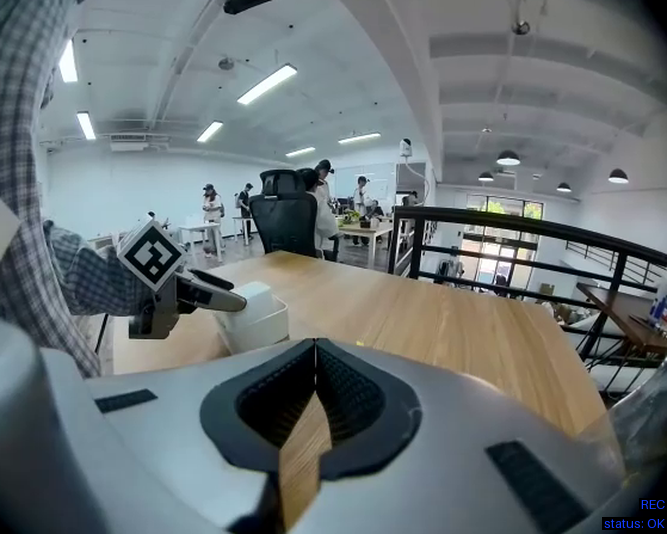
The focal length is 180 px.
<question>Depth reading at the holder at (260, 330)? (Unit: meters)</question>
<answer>About 0.30 m.</answer>
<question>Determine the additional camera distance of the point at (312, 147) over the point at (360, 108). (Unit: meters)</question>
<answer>About 1.36 m.</answer>
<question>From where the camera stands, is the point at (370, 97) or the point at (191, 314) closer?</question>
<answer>The point at (191, 314).</answer>
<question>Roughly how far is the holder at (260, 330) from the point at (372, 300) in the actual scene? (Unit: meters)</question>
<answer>About 0.31 m.</answer>
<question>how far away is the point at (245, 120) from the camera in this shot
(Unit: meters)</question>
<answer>About 3.80 m.</answer>
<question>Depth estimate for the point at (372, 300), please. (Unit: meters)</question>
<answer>About 0.50 m.</answer>
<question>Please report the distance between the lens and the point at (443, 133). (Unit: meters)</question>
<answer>About 4.07 m.</answer>
